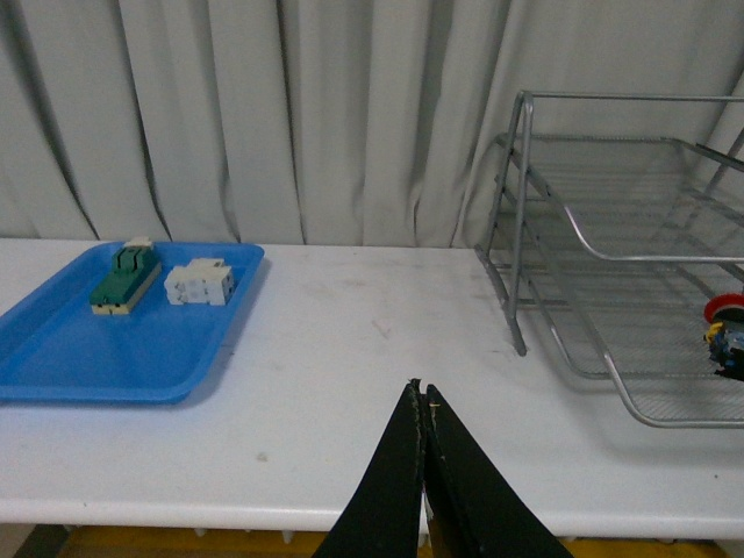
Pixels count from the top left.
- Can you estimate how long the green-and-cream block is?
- 4.8 inches.
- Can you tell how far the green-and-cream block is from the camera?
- 23.8 inches.
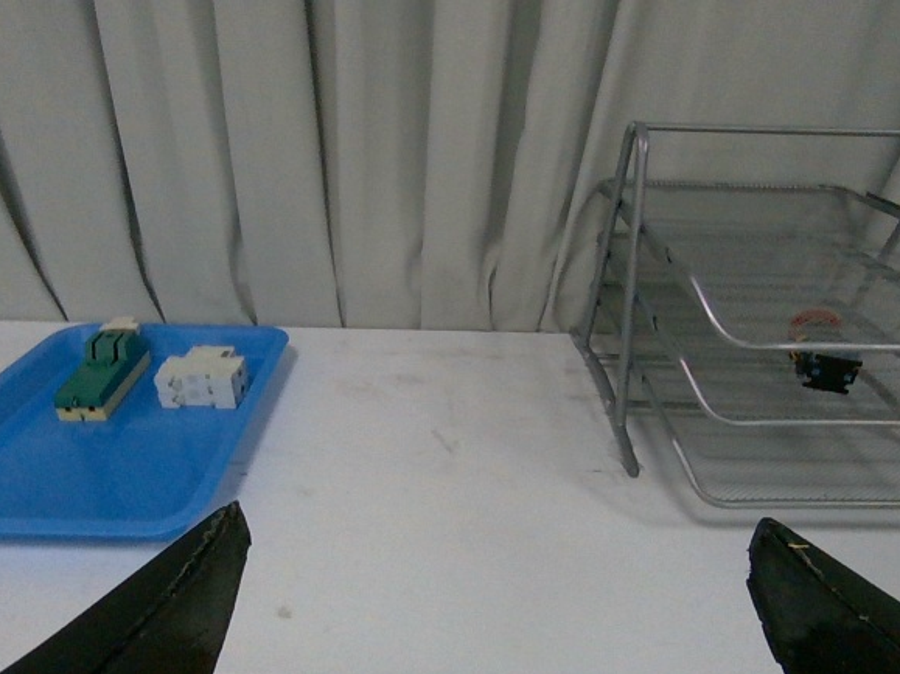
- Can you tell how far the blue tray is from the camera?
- 21.5 inches.
